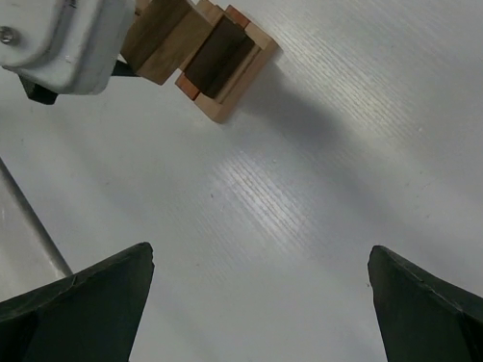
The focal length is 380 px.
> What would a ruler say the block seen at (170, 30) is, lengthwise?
5.8 cm
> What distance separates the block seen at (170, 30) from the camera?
24.7 cm
